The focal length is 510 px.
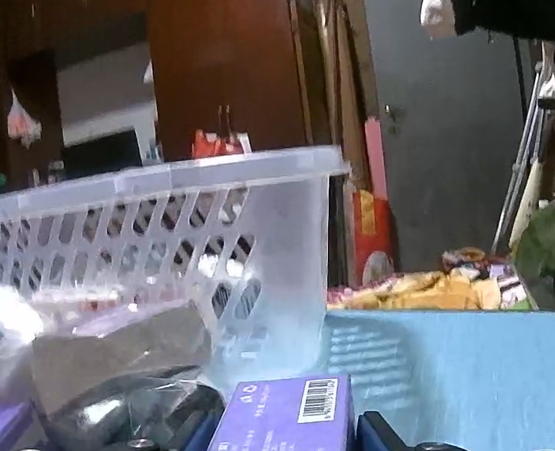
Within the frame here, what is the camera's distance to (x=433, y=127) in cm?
253.9

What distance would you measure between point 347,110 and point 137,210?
252.7cm

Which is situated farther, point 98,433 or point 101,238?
point 101,238

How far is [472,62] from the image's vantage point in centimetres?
243.4

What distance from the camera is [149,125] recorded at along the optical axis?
125.15 inches

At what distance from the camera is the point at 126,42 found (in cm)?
302.6

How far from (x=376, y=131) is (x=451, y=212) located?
1.901 feet

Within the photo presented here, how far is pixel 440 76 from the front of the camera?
97.84 inches

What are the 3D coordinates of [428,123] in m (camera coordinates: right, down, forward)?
(0.771, -0.541, 2.543)

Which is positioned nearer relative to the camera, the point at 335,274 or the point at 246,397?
the point at 246,397

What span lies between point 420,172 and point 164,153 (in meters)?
1.34

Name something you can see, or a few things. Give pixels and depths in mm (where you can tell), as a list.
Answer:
- purple box (282, 447): 108 mm
- grey pouch (121, 351)

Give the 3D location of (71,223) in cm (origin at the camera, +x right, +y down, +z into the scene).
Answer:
(-11.6, -0.4, 27.4)

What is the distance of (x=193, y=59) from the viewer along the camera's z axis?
2525 millimetres

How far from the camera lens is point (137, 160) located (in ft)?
9.79

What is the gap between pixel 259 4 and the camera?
2.38m

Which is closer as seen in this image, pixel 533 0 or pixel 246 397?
pixel 246 397

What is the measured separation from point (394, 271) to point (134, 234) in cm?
246.0
